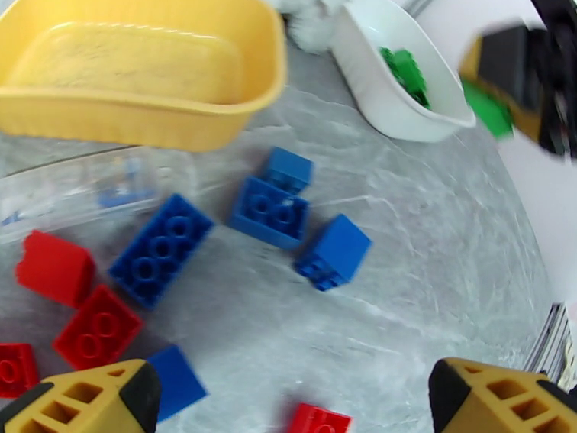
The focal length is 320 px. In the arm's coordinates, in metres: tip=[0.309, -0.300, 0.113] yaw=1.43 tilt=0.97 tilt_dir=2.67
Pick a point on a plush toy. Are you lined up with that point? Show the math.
Plush toy: at (310, 7)
Where the gripper would land if lowered straight down: (223, 367)
Offset right in the image ≈ 0.035 m
Offset up in the image ≈ 0.316 m
Image right, in the arm's axes = (cos(yaw), sin(yaw)) = (cos(1.43), sin(1.43)) = (0.140, 0.990)
Image up, in the arm's axes = (-sin(yaw), cos(yaw)) = (-0.990, 0.140)
Move = offset right × image right + offset up × image up = 0.035 × (0.140, 0.990) + 0.316 × (-0.990, 0.140) = (-0.308, 0.079) m
Goal = tip + move = (0.309, -0.300) + (-0.308, 0.079) = (0.001, -0.221) m
Distance to move = √((-0.308)² + 0.079²) = 0.318 m
Lined up (within 0.02 m)? 0.318 ≥ 0.02, so no
